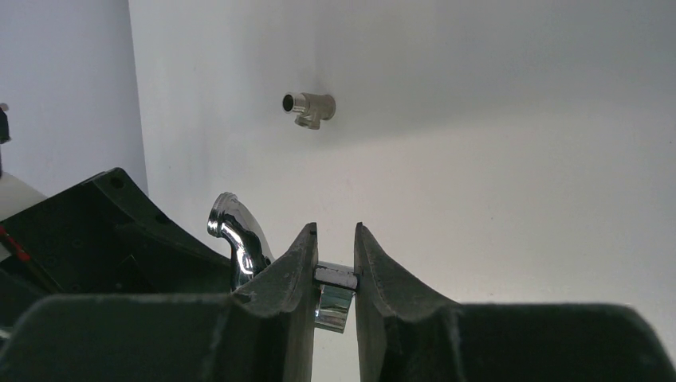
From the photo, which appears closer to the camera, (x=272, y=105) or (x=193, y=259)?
(x=193, y=259)

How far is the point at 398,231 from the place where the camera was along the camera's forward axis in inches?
12.21

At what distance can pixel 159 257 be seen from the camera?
0.620 feet

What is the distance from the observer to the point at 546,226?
23.2 centimetres

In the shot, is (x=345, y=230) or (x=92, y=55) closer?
(x=345, y=230)

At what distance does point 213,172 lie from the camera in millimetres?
516

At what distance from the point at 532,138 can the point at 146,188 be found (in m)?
0.746

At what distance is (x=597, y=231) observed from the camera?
0.213 meters

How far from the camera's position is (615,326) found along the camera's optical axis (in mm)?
32

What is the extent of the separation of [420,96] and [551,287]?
0.565ft

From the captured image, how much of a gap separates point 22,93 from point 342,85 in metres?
0.627

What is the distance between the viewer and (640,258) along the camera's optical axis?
0.201m

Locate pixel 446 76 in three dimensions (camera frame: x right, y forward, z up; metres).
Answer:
(0.083, 0.269, 0.090)

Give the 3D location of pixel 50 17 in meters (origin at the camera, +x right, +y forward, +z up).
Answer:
(-0.541, 0.635, 0.325)

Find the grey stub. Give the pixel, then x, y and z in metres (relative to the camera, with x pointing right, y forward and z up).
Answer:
(309, 107), at (-0.029, 0.325, 0.079)

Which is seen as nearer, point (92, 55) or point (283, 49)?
point (283, 49)

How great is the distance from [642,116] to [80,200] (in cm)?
31.7

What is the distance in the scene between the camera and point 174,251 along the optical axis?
0.608 feet
